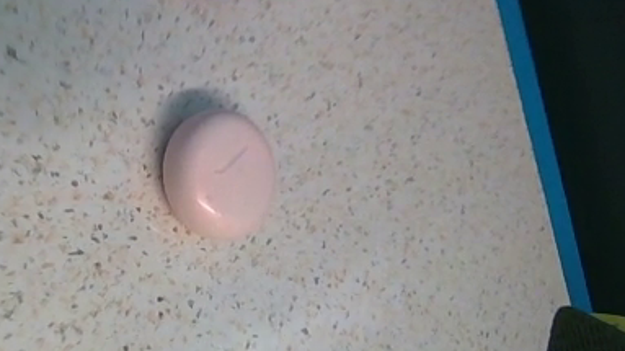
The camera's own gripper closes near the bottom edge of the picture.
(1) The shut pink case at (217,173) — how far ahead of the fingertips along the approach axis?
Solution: 0.127 m
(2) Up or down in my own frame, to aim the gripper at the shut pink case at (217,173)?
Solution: Down
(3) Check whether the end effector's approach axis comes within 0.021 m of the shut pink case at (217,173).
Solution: No
